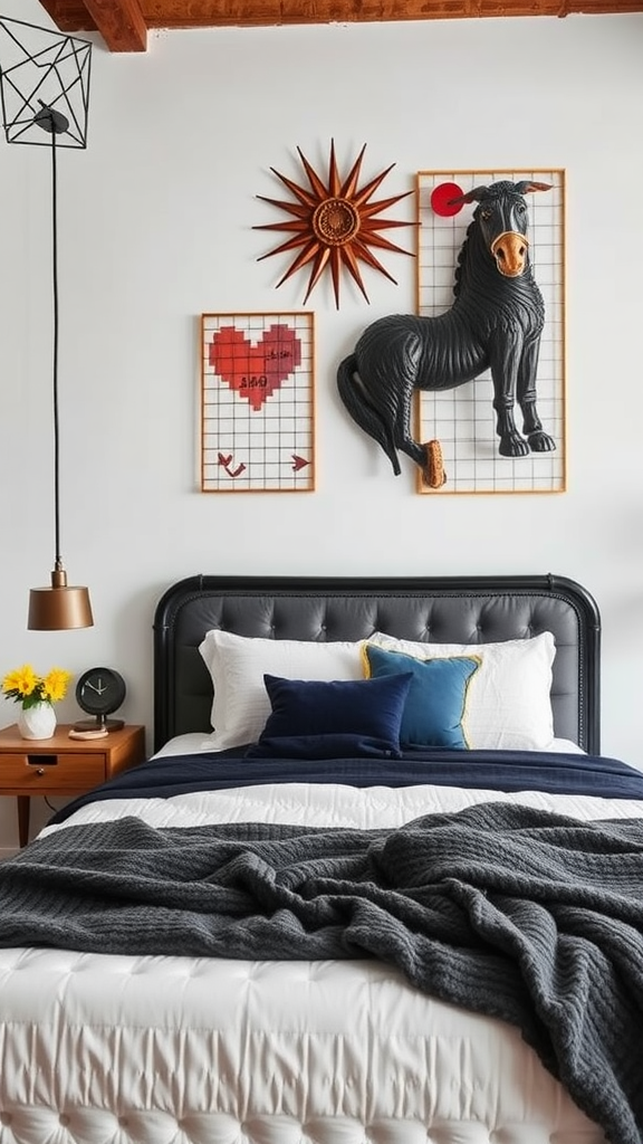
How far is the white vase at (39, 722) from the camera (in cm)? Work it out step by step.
Endpoints: (18, 722), (56, 722)
Real span ≈ 13.2 cm
Span in pixels = 56 - 18 = 38 px
Focal length ≈ 1000 px
Distance = focal length * real span / span in pixels = 1000 * 13.2 / 38 = 347.4 cm
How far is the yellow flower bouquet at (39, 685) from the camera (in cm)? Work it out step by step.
Endpoints: (0, 684), (68, 691)
Real span ≈ 23.2 cm
Span in pixels = sqrt((68 - 0)^2 + (691 - 684)^2) = 68 px
Distance = focal length * real span / span in pixels = 1000 * 23.2 / 68 = 341.2 cm
